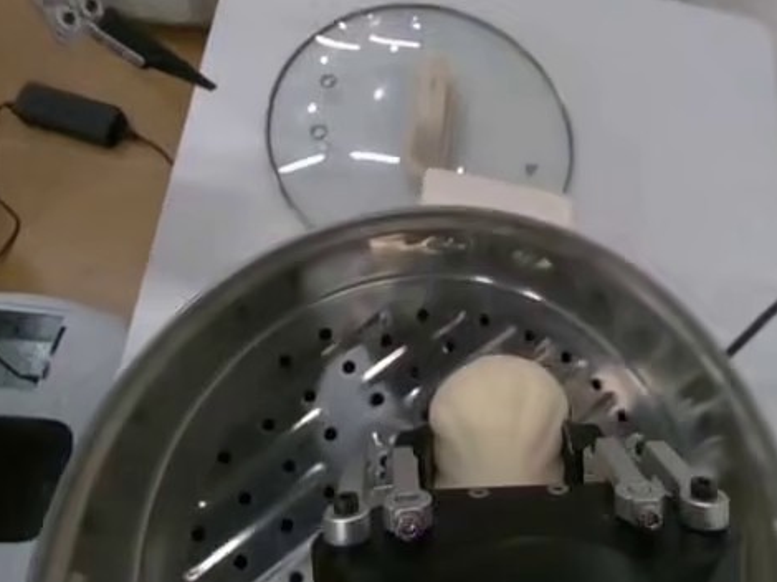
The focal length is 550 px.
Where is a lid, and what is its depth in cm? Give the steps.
Position in the image: (343, 109)
Edges: (267, 127), (552, 88)
Apparent span = √((552 - 267)² + (127 - 88)²) = 288 px
Real span ≈ 26.7 cm
Distance = focal length · real span / apparent span = 550 · 26.7 / 288 = 51.0 cm
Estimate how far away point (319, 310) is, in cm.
29.0
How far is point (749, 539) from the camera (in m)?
0.238
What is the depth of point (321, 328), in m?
0.291
